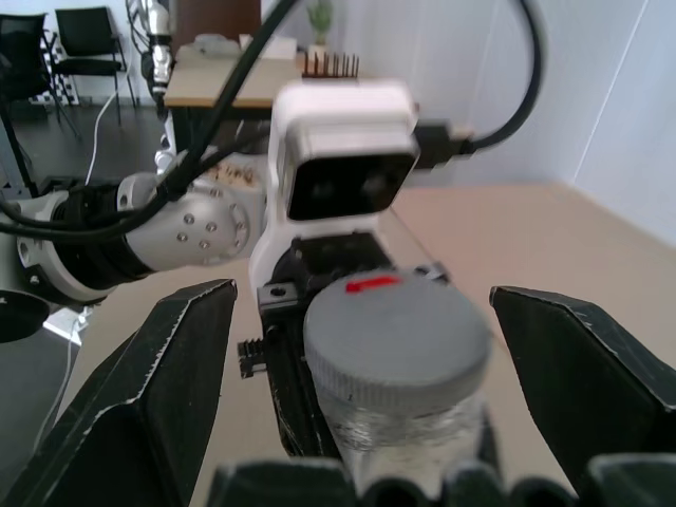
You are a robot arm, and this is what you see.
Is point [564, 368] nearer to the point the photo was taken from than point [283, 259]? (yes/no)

yes

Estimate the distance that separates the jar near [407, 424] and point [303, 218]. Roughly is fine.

8 cm

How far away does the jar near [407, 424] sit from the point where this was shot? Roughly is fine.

9 cm

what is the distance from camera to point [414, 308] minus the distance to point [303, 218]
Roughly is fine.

-4 cm

